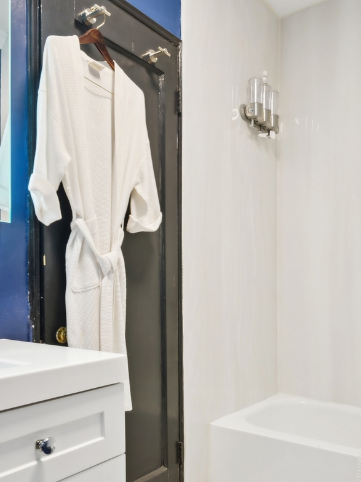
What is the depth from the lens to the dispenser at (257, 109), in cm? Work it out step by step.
Edges: (265, 73), (267, 135)
True size parallel to the image plane ≈ 34.0 cm
Apparent size = sqrt((267 - 265)^2 + (135 - 73)^2) = 62 px
Focal length ≈ 420 px
Distance = focal length * true size / apparent size = 420 * 34.0 / 62 = 230.3 cm
